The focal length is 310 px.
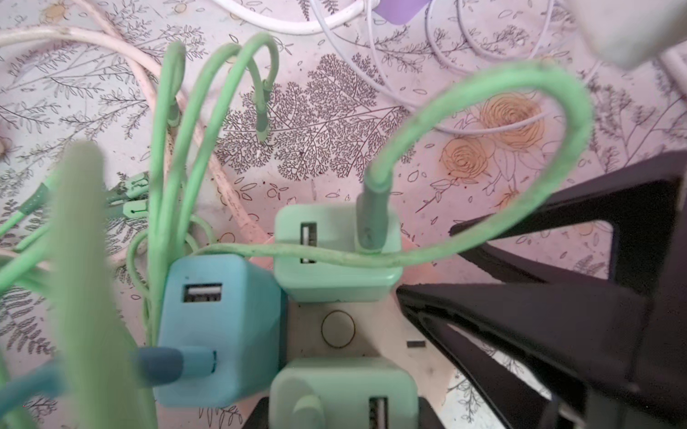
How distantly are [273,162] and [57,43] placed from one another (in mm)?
177

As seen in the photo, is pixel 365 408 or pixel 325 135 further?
pixel 325 135

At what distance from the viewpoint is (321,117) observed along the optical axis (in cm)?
19.6

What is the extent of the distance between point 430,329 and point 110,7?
0.292m

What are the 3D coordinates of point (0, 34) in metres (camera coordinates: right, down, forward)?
(-0.230, -0.113, 0.216)

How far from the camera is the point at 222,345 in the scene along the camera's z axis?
85mm

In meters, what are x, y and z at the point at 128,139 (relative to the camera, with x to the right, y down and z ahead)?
(-0.133, -0.042, 0.194)

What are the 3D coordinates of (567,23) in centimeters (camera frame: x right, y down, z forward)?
(15.2, -12.0, 21.6)

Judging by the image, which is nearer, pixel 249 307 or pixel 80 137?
pixel 249 307

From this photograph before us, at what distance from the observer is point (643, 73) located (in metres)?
0.202

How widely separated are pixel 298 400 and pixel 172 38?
23.8cm

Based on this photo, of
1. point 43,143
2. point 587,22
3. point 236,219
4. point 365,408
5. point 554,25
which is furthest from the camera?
point 554,25

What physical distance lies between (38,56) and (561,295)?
12.52 inches

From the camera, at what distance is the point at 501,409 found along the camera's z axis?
0.096 m

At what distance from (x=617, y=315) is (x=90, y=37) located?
0.301 m

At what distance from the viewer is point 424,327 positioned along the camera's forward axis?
130mm

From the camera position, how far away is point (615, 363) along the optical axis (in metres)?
0.053

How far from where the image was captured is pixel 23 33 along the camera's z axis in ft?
0.703

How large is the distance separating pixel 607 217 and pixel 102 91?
0.900 feet

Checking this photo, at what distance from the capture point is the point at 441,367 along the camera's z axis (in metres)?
0.147

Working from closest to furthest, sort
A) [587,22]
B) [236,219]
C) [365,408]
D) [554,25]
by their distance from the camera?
[587,22] < [365,408] < [236,219] < [554,25]

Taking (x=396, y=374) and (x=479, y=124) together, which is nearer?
(x=396, y=374)

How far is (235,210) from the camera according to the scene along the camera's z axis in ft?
0.576
